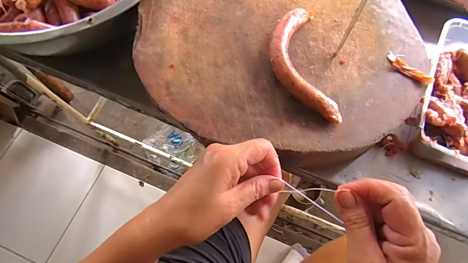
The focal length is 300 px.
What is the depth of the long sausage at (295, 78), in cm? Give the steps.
Edge pixels: (296, 8), (330, 122)
Physical span ≈ 18.2 cm
Span in pixels = √((330 − 296)² + (122 − 8)²) = 119 px
Depth = focal length × physical span / span in pixels = 300 × 18.2 / 119 = 45.9 cm
